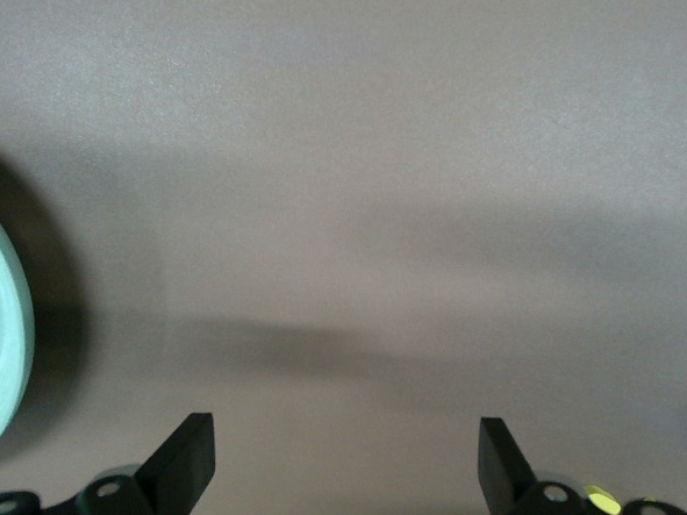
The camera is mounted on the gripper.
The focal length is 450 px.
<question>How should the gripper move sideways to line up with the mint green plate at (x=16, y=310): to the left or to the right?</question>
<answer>left</answer>
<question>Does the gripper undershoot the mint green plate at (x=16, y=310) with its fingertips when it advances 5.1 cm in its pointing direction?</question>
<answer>no</answer>
